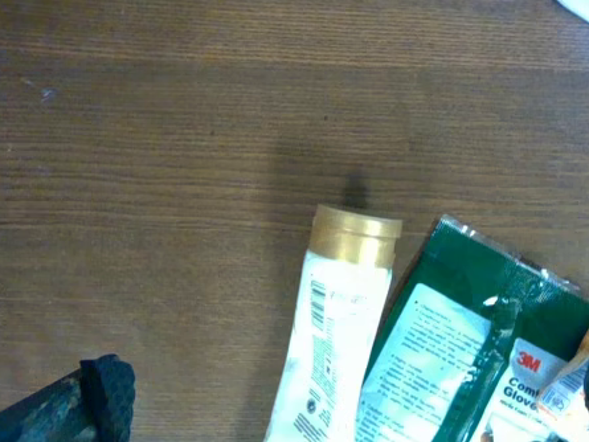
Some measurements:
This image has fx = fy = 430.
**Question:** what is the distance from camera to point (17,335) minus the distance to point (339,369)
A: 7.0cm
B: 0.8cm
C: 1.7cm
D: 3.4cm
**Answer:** A: 7.0cm

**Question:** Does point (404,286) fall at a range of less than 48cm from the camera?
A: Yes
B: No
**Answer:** A: Yes

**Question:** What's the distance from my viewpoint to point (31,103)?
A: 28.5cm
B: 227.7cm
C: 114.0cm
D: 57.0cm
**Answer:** A: 28.5cm

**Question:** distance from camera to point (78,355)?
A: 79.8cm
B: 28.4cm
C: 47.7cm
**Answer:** B: 28.4cm

